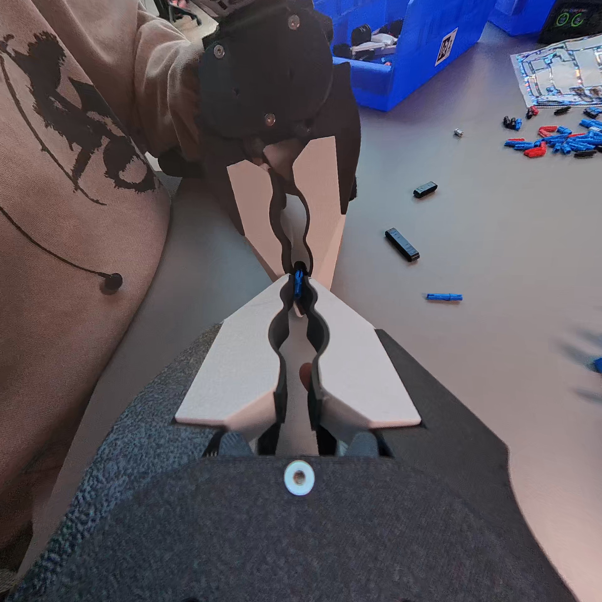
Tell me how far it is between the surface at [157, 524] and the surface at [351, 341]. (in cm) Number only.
6.6
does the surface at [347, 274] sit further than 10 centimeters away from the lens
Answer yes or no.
yes
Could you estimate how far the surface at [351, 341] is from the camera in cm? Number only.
8.8
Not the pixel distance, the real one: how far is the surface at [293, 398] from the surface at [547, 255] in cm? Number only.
23.2
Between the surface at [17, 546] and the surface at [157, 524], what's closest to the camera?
surface at [157, 524]
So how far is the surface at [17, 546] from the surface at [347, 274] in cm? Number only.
31.9
